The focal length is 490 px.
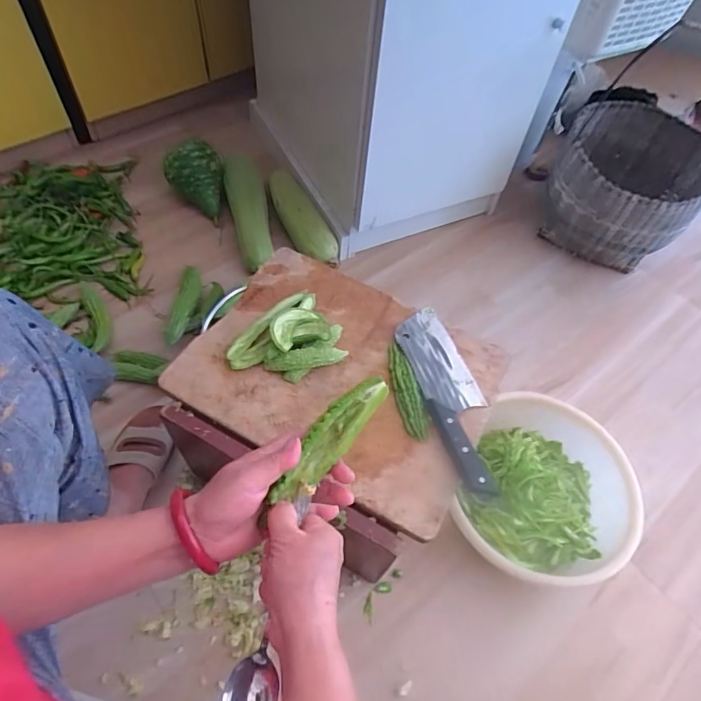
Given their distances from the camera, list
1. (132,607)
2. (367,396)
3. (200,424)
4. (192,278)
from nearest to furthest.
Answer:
(367,396) → (200,424) → (132,607) → (192,278)

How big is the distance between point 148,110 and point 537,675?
1.376 metres

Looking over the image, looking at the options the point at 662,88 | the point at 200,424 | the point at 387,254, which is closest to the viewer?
the point at 200,424

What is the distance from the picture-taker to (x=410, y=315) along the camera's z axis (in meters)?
0.696

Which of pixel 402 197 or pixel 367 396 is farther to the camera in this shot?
pixel 402 197

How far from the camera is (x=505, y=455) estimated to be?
30.91 inches

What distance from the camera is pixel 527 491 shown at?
0.746m

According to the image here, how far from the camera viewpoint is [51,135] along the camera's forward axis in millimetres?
1181

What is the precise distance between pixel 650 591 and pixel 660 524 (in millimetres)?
112

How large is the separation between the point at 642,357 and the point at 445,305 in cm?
41.1

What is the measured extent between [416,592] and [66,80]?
1.252m

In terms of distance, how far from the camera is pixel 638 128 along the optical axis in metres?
1.091

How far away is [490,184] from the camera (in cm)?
102.6

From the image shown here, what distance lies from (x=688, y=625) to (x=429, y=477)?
0.507m

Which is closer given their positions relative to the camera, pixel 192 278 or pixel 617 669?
pixel 617 669

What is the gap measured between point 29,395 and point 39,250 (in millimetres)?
690

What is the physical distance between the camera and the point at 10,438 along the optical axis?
416 millimetres

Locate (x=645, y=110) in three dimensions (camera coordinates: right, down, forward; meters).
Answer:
(0.643, -0.524, 1.064)

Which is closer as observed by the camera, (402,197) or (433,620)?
(433,620)

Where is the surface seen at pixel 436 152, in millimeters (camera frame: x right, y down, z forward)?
(165, -381, 941)

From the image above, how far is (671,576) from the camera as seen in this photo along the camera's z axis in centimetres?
76.5

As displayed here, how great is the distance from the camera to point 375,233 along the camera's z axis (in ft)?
3.363

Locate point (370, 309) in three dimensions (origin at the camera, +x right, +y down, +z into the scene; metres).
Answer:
(0.029, -0.059, 0.704)
